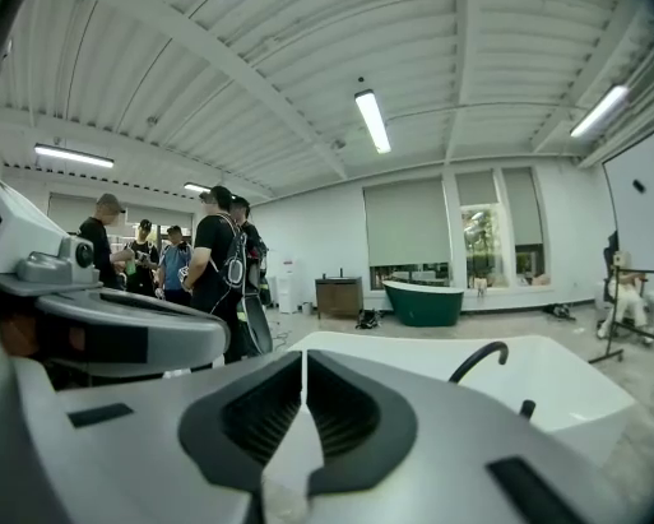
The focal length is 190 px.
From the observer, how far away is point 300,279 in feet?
14.276

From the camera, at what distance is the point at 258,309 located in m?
1.352

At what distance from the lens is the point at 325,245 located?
412.1 cm

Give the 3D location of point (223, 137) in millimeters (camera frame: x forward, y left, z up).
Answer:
(2160, 1410, 1754)

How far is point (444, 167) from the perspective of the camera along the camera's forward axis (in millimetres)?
3175

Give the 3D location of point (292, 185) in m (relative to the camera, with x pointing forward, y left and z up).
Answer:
(4.125, 0.760, 1.737)

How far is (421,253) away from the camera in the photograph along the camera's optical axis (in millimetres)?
3536

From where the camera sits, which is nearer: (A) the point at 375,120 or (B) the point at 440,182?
(A) the point at 375,120

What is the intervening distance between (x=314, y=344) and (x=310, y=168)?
129.12 inches

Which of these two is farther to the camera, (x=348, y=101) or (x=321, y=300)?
(x=321, y=300)

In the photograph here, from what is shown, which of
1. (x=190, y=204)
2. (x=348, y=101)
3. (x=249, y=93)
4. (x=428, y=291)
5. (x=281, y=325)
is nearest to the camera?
(x=249, y=93)

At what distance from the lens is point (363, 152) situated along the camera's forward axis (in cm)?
304.4

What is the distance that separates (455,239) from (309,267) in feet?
9.747

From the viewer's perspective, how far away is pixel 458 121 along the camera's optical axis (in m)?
1.943

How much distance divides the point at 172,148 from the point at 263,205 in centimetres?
268.6

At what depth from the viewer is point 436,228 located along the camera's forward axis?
339.8 cm

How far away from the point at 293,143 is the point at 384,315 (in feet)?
10.962

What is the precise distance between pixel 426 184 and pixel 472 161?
1.003m

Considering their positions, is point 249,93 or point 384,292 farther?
point 384,292

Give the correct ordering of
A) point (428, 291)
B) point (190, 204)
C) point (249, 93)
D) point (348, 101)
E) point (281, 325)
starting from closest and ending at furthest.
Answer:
1. point (249, 93)
2. point (348, 101)
3. point (428, 291)
4. point (281, 325)
5. point (190, 204)

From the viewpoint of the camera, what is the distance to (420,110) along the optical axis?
2005mm

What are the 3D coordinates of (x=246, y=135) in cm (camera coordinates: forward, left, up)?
(223.7, 108.8, 176.7)

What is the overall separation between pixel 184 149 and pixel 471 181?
193.67 inches
